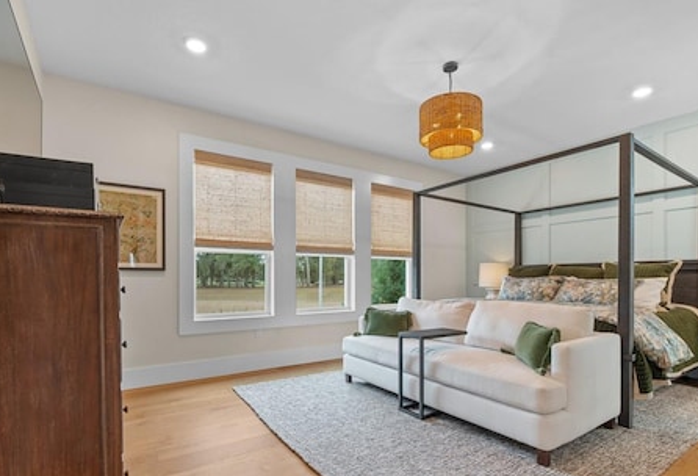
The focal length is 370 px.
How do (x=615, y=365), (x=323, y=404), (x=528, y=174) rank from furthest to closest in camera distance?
(x=528, y=174) → (x=323, y=404) → (x=615, y=365)

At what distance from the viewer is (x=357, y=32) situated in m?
2.75

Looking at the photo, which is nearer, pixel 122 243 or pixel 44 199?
pixel 44 199

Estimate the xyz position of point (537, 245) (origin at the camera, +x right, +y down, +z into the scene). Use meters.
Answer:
(2.63, 0.13, 5.24)

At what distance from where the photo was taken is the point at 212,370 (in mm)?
3667

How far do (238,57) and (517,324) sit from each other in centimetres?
290

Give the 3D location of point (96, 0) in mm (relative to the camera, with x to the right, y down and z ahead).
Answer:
(-1552, -1430, 2457)

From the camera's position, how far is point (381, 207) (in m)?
5.19

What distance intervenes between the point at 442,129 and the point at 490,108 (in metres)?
1.38

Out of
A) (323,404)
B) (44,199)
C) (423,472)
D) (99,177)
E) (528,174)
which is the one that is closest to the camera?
(44,199)

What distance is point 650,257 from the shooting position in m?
4.16

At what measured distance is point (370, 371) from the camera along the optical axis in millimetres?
3127

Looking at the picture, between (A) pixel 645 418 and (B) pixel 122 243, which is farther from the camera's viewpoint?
(B) pixel 122 243

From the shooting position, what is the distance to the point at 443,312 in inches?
130

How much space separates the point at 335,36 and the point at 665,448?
3.38 m

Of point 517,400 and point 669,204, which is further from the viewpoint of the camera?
point 669,204

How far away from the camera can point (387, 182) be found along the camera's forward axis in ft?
17.2

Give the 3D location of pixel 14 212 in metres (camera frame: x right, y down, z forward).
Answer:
(-1.08, -0.08, 1.22)

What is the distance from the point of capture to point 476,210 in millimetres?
6138

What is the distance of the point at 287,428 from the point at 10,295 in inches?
69.9

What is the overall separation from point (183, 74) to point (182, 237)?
1.42 m

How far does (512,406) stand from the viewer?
6.70 feet

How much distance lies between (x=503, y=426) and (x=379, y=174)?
371 centimetres
